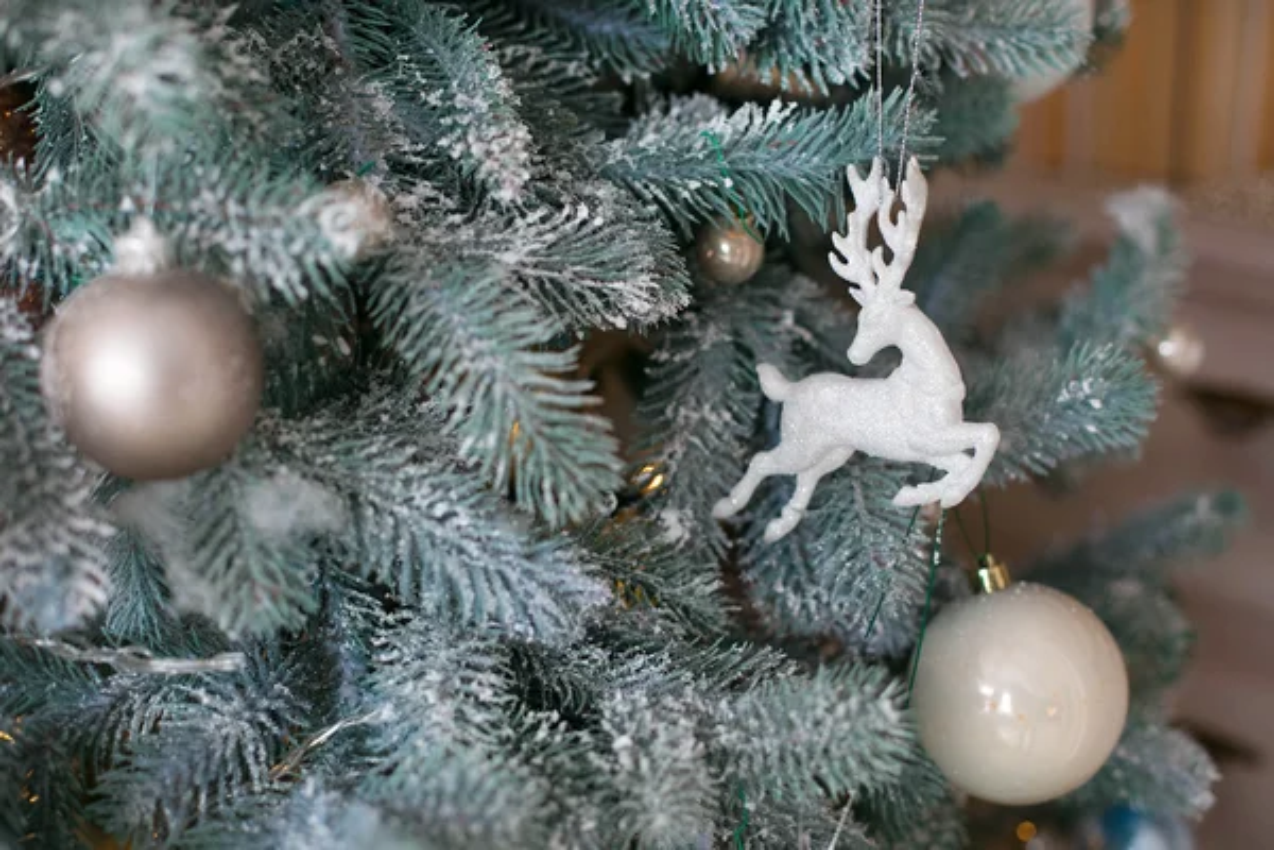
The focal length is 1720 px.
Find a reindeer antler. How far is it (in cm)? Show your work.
Location: (892, 230)
Opposite edges: (858, 300), (911, 158)
Size in the image = sqrt((911 - 858)**2 + (300 - 158)**2) = 152 px
Actual size ~ 4.7 cm
Depth = focal length * actual size / size in the image = 1720 * 4.7 / 152 = 53.2 cm
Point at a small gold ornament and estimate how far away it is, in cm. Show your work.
Location: (153, 372)
Opposite edges: (43, 362), (262, 383)
Size in the image = sqrt((262 - 43)**2 + (383 - 362)**2) = 220 px
Actual size ~ 5.9 cm
Depth = focal length * actual size / size in the image = 1720 * 5.9 / 220 = 46.1 cm
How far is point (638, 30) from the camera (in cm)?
58.7
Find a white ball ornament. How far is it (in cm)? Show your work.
Location: (1020, 693)
Opposite edges: (1018, 804), (1020, 583)
Size in the image = sqrt((1020 - 1018)**2 + (804 - 583)**2) = 221 px
Actual size ~ 7.6 cm
Depth = focal length * actual size / size in the image = 1720 * 7.6 / 221 = 59.1 cm
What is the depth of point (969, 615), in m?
0.604
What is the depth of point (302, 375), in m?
0.519
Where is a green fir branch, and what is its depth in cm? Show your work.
Location: (432, 523)
Opposite edges: (291, 426), (576, 630)
Size in the image = sqrt((576 - 291)**2 + (630 - 426)**2) = 350 px
Actual size ~ 10.3 cm
Depth = focal length * actual size / size in the image = 1720 * 10.3 / 350 = 50.6 cm
